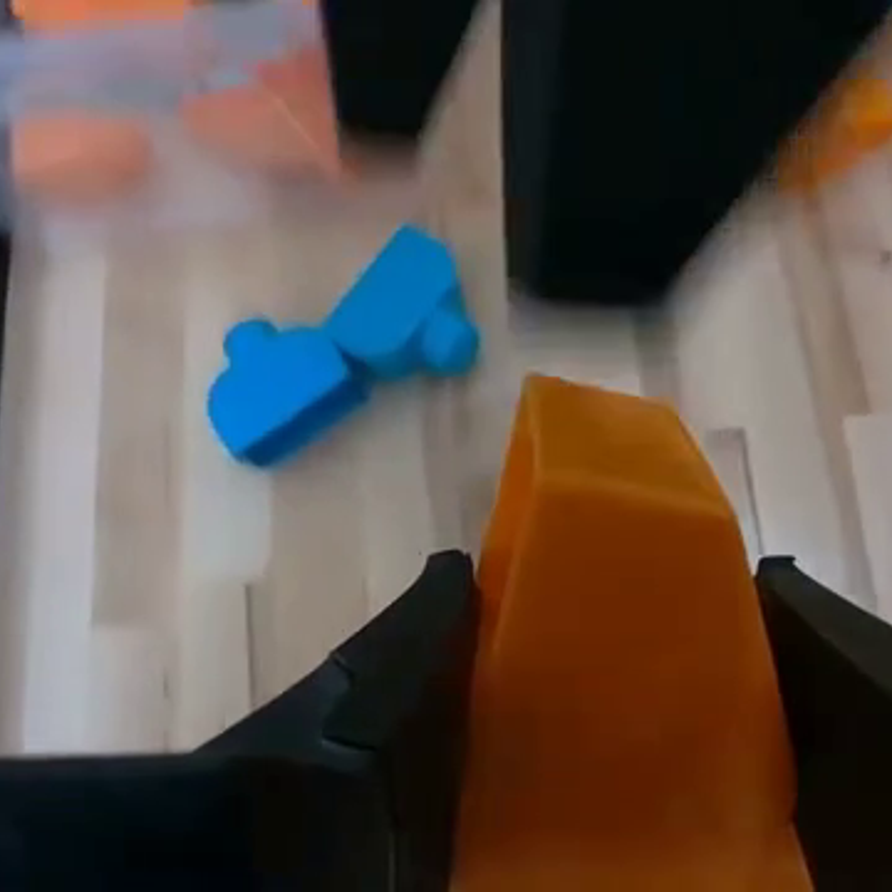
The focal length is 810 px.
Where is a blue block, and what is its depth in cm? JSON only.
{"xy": [400, 325], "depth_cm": 35.5}
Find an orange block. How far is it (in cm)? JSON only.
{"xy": [630, 756], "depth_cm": 8.1}
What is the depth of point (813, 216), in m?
0.383
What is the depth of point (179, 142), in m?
0.336
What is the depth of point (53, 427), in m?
0.391
